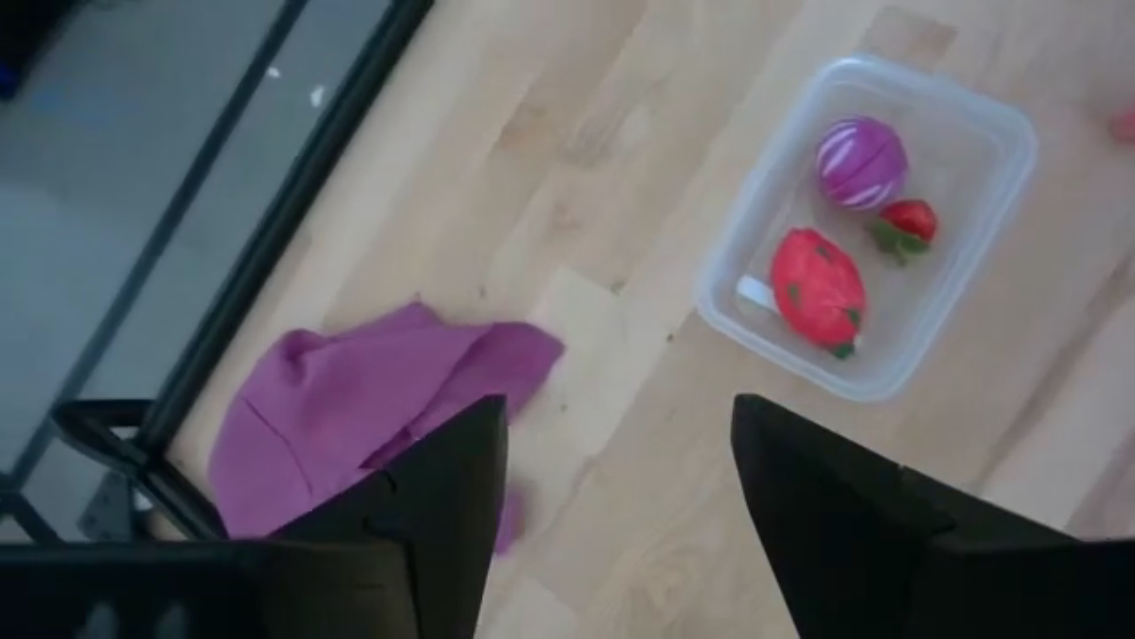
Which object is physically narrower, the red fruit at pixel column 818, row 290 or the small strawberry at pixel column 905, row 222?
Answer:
The small strawberry.
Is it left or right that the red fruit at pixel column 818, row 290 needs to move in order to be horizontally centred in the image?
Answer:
Left.
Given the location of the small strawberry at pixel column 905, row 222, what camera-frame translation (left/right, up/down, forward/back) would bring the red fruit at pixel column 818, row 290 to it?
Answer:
5.5 cm to the right, 3.9 cm up, 1.1 cm forward.
